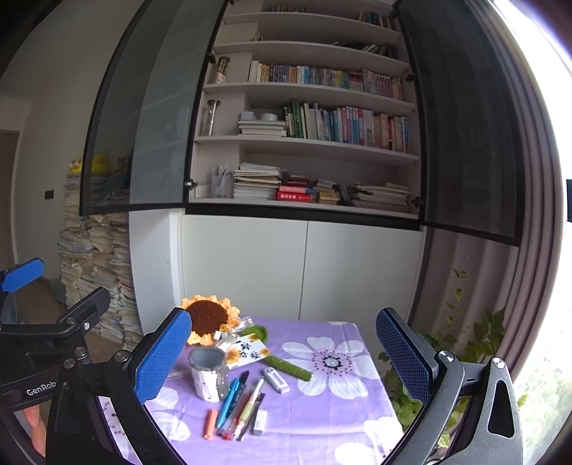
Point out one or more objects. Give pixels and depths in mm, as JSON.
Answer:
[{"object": "pens", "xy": [238, 402], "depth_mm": 332}, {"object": "open bookcase", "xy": [307, 143], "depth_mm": 829}, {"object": "green crocheted stem", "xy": [290, 368], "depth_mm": 432}, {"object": "white correction tape", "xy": [276, 380], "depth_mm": 399}]

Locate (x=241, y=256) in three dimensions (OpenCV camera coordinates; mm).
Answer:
(-168, 46, 861)

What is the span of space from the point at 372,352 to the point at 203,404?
2.914ft

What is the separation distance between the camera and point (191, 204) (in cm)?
85.2

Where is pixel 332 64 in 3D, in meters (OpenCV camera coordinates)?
(0.252, -0.939, 0.846)

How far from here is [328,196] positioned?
0.883 metres

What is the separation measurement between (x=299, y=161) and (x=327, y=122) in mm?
266

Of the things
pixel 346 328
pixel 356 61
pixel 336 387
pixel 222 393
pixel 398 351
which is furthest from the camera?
pixel 356 61

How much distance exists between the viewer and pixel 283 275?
2.859 ft

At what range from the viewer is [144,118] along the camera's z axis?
0.496m

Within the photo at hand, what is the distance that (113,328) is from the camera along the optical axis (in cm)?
99.6

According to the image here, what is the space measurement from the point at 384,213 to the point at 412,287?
367 mm

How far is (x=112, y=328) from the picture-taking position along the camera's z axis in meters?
0.999

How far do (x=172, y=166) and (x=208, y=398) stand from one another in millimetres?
758

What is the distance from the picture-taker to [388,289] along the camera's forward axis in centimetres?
87.4

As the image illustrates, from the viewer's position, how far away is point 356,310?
2.935ft

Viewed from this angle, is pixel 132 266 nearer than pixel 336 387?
No

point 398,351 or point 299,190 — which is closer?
point 398,351
